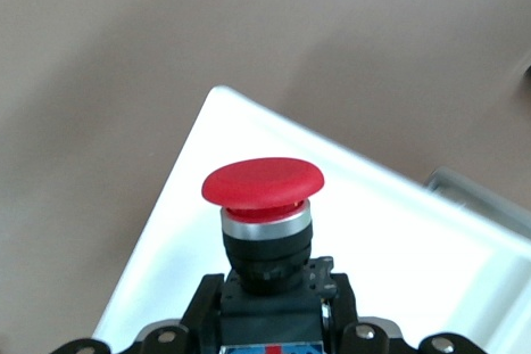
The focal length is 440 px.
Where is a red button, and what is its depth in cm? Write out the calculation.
Location: (264, 188)
Endpoints: (207, 199), (323, 179)
Apparent size = √((323 − 207)² + (199 − 179)²) = 118 px
True size ≈ 3.7 cm
Depth = focal length × true size / apparent size = 440 × 3.7 / 118 = 13.8 cm
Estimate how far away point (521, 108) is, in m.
0.471
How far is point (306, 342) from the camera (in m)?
0.139
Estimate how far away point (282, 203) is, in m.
0.134
